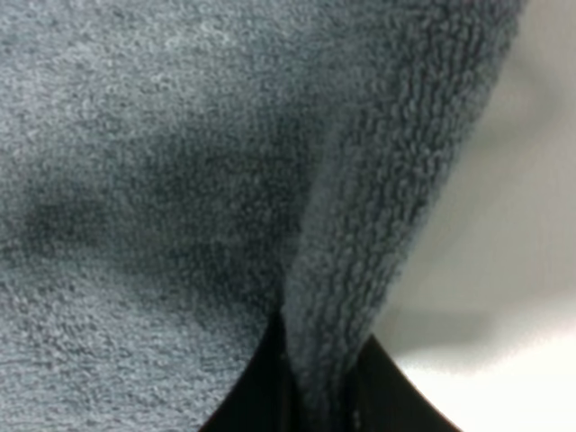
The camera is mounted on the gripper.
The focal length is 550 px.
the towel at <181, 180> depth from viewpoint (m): 0.114
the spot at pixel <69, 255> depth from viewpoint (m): 0.121
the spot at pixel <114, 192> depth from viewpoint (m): 0.116
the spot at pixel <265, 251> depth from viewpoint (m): 0.117
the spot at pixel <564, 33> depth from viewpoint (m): 0.100
